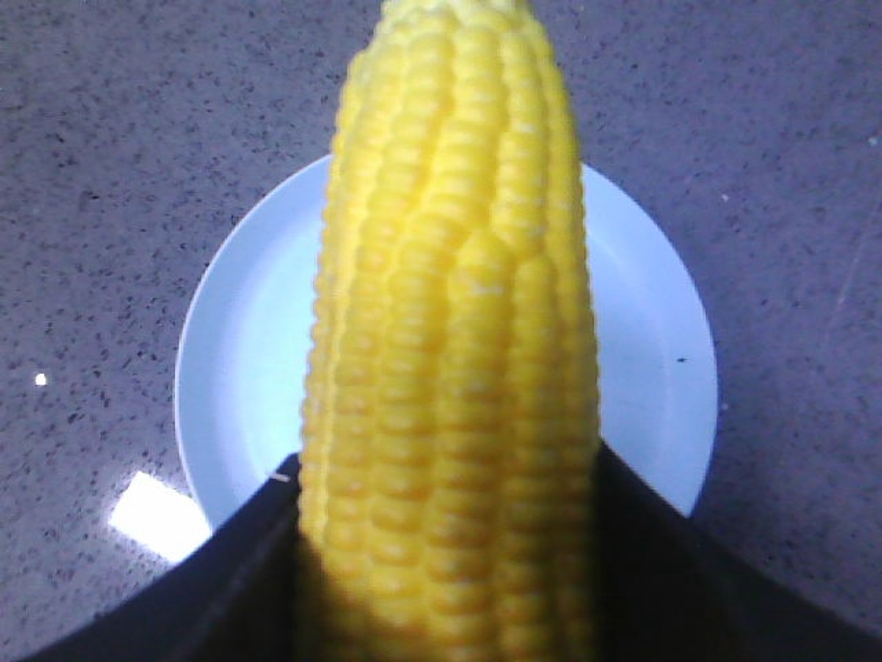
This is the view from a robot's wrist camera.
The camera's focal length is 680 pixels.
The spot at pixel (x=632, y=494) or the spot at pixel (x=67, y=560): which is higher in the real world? the spot at pixel (x=632, y=494)
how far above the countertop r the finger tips 12.9 centimeters
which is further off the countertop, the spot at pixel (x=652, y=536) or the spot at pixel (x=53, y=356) the spot at pixel (x=652, y=536)
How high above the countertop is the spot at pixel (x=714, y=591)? 17.4 centimeters
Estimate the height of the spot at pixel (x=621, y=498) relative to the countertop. 15.5 centimeters
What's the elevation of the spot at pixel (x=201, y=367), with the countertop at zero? 1.5 centimeters
